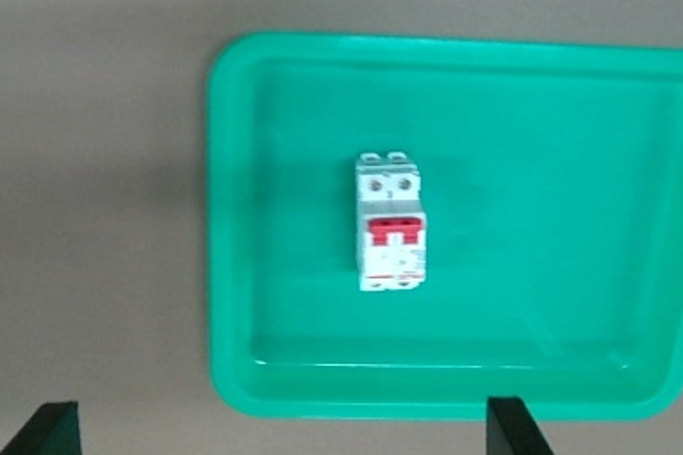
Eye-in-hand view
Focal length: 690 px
**Question:** From the wrist camera view, how far is the breaker near (389,211) from the fingertips? (in m)
**Answer:** 0.239

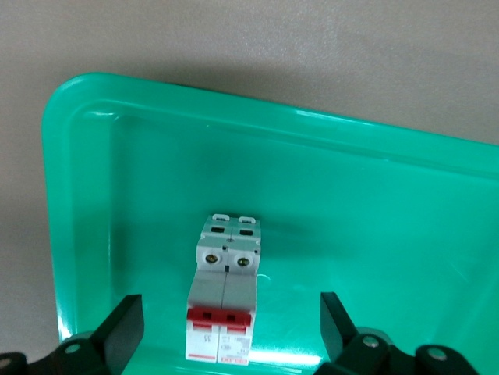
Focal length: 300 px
**Question:** From the wrist camera view, how far is the breaker from the fingertips? (in m)
**Answer:** 0.009

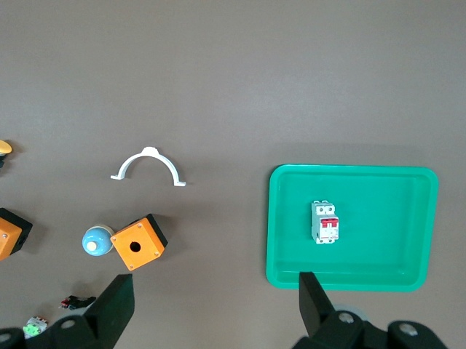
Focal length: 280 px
**Question:** From the wrist camera view, how far is the breaker near (325,222) from the fingertips? (in m)
**Answer:** 0.401

